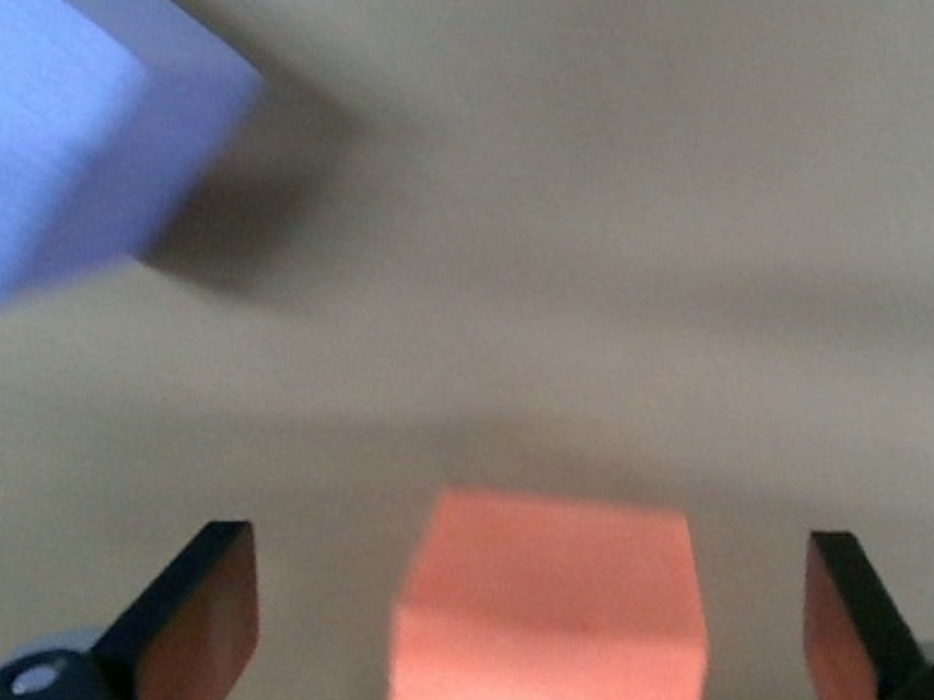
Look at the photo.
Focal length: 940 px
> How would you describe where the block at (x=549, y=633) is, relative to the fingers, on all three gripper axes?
right: 0.2 centimeters, down: 1.9 centimeters, forward: 1.6 centimeters
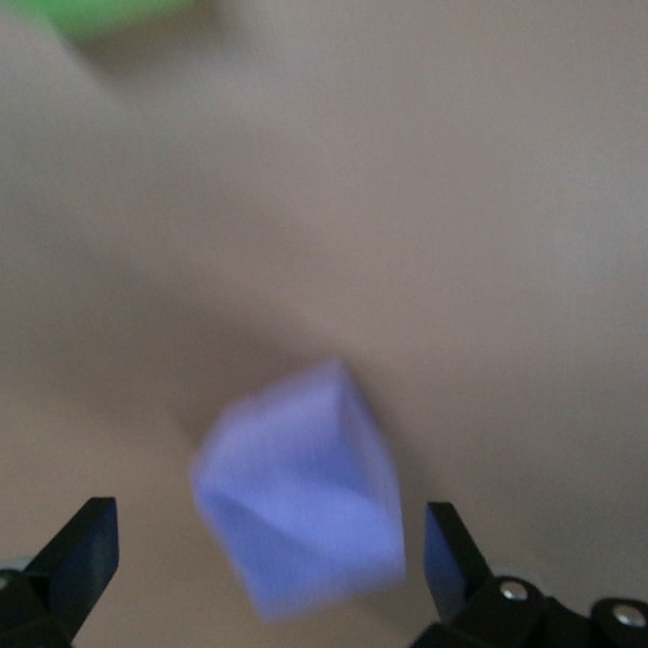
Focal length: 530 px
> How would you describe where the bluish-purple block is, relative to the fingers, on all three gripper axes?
right: 0.7 centimeters, up: 0.7 centimeters, forward: 0.9 centimeters
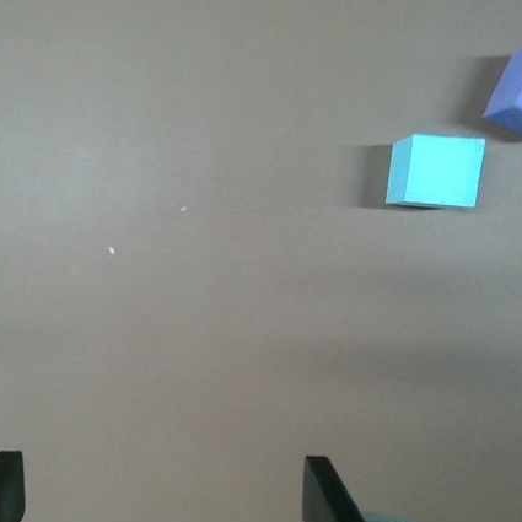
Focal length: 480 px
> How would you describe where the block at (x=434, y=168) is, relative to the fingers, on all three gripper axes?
right: 22.2 centimeters, up: 15.5 centimeters, forward: 26.9 centimeters
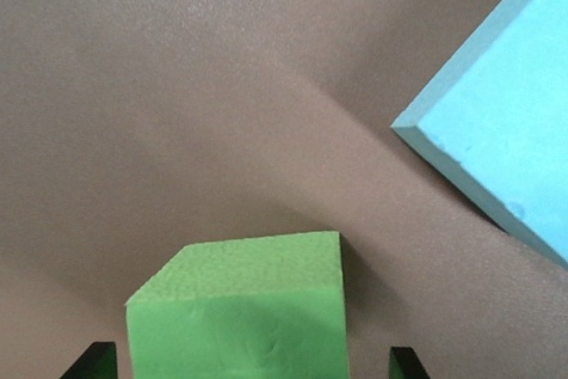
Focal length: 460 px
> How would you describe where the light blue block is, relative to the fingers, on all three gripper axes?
right: 7.1 centimeters, up: 8.5 centimeters, back: 4.9 centimeters
